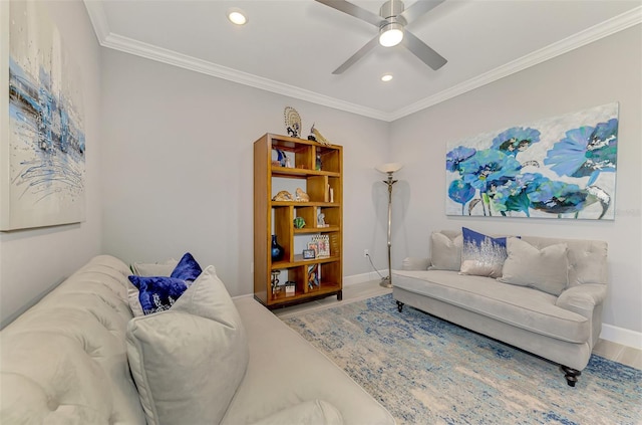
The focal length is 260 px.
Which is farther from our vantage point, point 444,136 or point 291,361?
point 444,136

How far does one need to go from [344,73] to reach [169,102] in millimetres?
1925

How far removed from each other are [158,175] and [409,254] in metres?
3.46

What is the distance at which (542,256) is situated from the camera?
7.26 feet

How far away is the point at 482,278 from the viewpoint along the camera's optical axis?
2.47m

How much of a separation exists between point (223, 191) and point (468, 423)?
2827 millimetres

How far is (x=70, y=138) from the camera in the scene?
144 centimetres

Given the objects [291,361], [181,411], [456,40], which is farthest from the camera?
[456,40]

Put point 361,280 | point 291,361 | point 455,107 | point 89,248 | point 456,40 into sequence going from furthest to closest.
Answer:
point 361,280 → point 455,107 → point 456,40 → point 89,248 → point 291,361

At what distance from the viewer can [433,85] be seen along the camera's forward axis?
328 centimetres

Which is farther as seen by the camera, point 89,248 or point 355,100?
point 355,100

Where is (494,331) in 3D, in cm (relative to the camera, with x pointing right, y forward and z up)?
(138, 205, -94)

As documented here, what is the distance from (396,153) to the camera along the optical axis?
13.8 feet

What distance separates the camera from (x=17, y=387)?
18.2 inches

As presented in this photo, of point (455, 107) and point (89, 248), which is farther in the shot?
point (455, 107)

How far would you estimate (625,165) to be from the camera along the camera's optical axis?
2.16 metres

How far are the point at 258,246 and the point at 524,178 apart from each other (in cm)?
299

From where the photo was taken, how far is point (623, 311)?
2.20 meters

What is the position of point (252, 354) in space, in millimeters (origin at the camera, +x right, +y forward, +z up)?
(-328, 1228, -675)

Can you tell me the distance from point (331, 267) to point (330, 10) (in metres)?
2.69

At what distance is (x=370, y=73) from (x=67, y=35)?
259 cm

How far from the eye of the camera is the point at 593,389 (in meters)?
1.64

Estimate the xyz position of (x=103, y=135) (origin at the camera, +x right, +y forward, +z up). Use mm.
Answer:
(-1983, 2350, 705)
